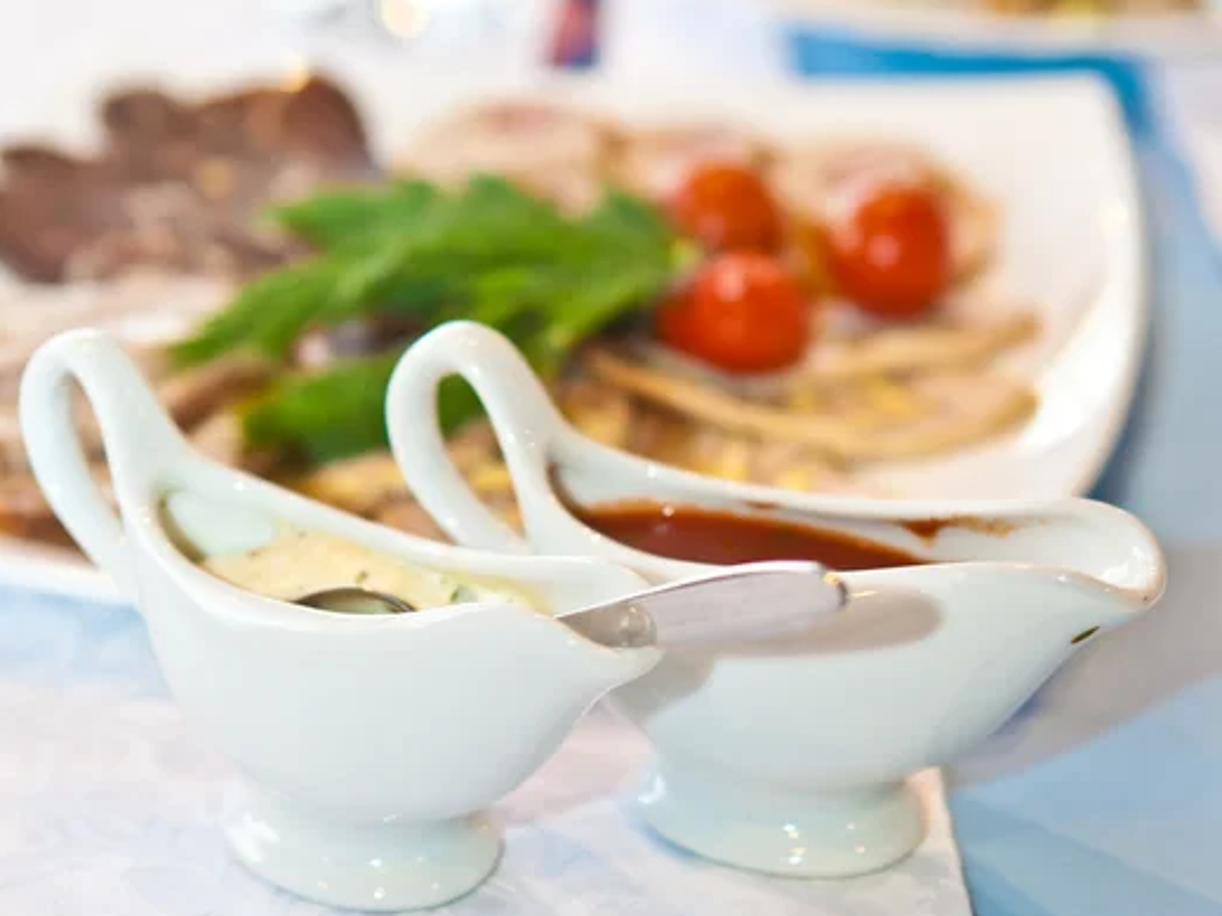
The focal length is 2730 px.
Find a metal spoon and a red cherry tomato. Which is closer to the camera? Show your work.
Metal spoon: at (669, 606), depth ≈ 41.6 cm
Red cherry tomato: at (738, 314), depth ≈ 61.7 cm
Compare the depths: 41.6 < 61.7
Answer: metal spoon
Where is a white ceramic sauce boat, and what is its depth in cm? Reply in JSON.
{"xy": [806, 691], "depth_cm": 43.7}
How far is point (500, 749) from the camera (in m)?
0.429
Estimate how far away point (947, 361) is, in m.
0.633
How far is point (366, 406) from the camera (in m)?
0.557
